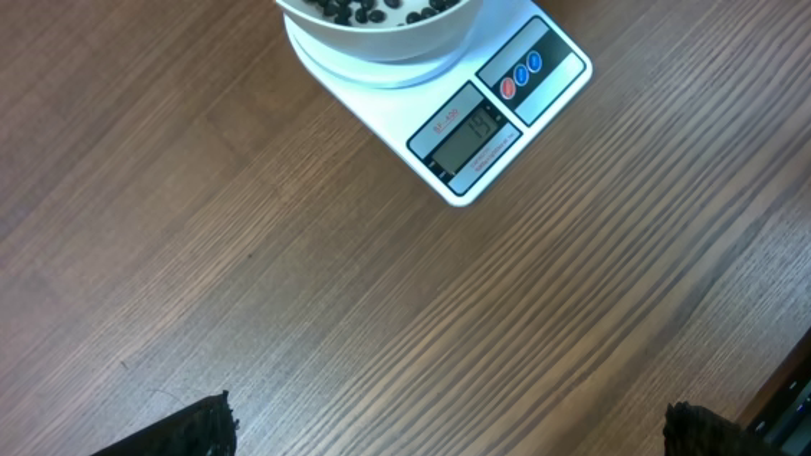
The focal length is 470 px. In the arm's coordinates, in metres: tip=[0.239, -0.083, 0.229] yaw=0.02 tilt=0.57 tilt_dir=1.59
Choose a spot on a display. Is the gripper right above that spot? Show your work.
Display: at (463, 137)
Where the gripper would land: (460, 346)
Offset right in the picture ~ 0.001 m
Offset up in the picture ~ 0.145 m
Picture right, in the arm's axes = (cos(yaw), sin(yaw)) = (cos(0.02), sin(0.02)) = (1.000, 0.020)
Picture up, in the arm's axes = (-sin(yaw), cos(yaw)) = (-0.020, 1.000)
Move = offset right * picture right + offset up * picture up = 0.001 * (1.000, 0.020) + 0.145 * (-0.020, 1.000) = (-0.002, 0.145) m
New position = tip + move = (0.239, -0.083) + (-0.002, 0.145) = (0.237, 0.062) m
Distance to move = sqrt((-0.002)**2 + 0.145**2) = 0.145 m
Lined up (within 0.02 m)? 0.145 >= 0.02, so no
